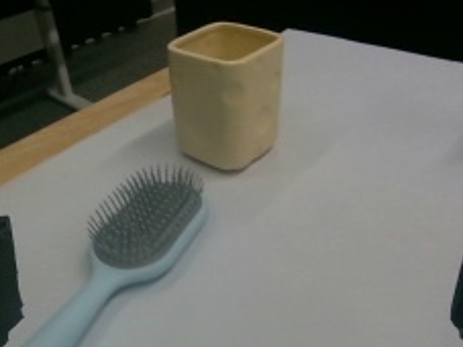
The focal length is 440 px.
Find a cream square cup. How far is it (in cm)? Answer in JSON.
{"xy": [225, 96], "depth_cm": 37.1}
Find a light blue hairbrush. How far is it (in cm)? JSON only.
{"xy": [125, 254], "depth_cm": 32.0}
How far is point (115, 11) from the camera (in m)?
2.383
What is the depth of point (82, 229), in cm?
38.0
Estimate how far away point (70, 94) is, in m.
1.896
